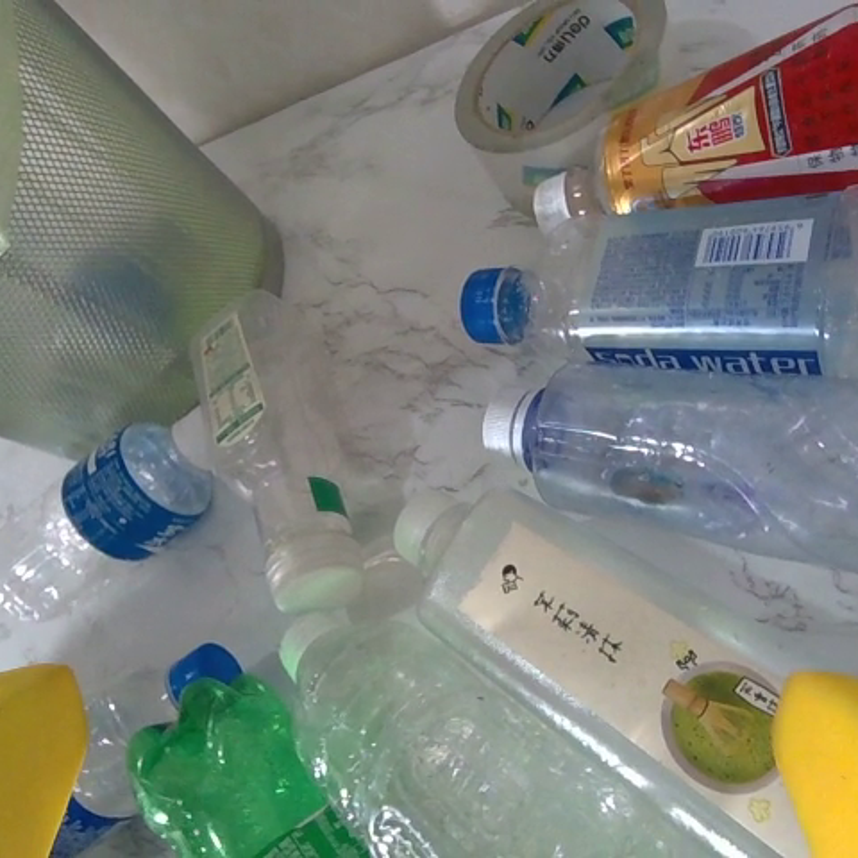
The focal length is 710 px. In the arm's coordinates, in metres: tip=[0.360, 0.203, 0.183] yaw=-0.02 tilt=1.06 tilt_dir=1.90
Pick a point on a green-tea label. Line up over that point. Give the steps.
Green-tea label: pixel (669, 687)
Going straight down, the gripper lands at: (662, 769)
Error right in the picture ≈ 0.005 m
Error up in the picture ≈ 0.019 m
Picture right, in the arm's axes = (cos(yaw), sin(yaw)) = (cos(-0.02), sin(-0.02)) = (1.000, -0.020)
Picture up, in the arm's axes = (-sin(yaw), cos(yaw)) = (0.020, 1.000)
Move = error right × picture right + error up × picture up = 0.005 × (1.000, -0.020) + 0.019 × (0.020, 1.000) = (0.005, 0.019) m
Goal = tip + move = (0.360, 0.203) + (0.005, 0.019) = (0.365, 0.222) m
Distance to move = √(0.005² + 0.019²) = 0.01965 m
Lined up to begin with (within 0.02 m)? 0.01965 < 0.02, so yes
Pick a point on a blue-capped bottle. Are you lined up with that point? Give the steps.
Blue-capped bottle: pixel (769, 286)
Going straight down, the gripper lands at: (662, 769)
Error right in the picture ≈ 0.053 m
Error up in the picture ≈ 0.128 m
Picture right, in the arm's axes = (cos(yaw), sin(yaw)) = (cos(-0.02), sin(-0.02)) = (1.000, -0.020)
Picture up, in the arm's axes = (-sin(yaw), cos(yaw)) = (0.020, 1.000)
Move = error right × picture right + error up × picture up = 0.053 × (1.000, -0.020) + 0.128 × (0.020, 1.000) = (0.056, 0.127) m
Goal = tip + move = (0.360, 0.203) + (0.056, 0.127) = (0.416, 0.330) m
Distance to move = √(0.056² + 0.127²) = 0.139 m
Lined up (within 0.02 m)? 0.139 ≥ 0.02, so no
